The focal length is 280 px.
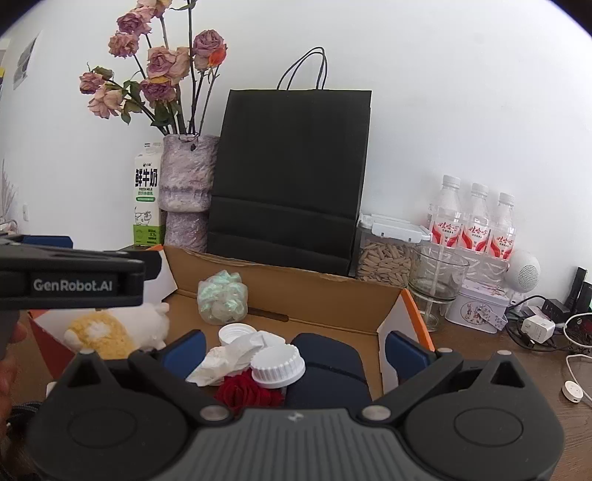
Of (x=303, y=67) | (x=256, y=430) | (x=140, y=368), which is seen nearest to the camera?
(x=256, y=430)

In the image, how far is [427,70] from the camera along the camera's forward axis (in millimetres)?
387

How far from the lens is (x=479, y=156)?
1.351ft

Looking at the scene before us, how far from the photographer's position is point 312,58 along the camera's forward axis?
0.43m

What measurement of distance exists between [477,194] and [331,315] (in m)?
0.35

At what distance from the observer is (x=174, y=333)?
289mm

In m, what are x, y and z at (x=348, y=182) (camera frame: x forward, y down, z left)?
(0.389, -0.125, -0.076)

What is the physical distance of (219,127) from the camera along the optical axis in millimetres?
529

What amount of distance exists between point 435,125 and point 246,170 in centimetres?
36.0

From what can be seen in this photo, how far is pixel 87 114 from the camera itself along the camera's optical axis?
619 mm

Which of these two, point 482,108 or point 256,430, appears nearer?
point 256,430

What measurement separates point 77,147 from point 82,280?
99.4 cm

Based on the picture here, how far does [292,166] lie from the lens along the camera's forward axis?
0.41m

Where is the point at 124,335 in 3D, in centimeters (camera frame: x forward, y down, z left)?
(19.6, 5.8, 14.7)

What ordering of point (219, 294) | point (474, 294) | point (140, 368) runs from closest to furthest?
1. point (140, 368)
2. point (219, 294)
3. point (474, 294)

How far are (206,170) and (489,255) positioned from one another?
1.803 ft

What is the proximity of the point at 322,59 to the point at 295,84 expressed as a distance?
0.08 metres

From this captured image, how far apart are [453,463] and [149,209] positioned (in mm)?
628

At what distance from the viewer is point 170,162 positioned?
450mm

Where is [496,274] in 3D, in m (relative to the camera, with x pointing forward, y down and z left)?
(0.419, 0.014, -0.375)

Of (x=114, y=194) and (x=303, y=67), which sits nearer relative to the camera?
(x=303, y=67)

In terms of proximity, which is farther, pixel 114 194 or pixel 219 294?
pixel 114 194

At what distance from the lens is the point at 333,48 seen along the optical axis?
420 millimetres
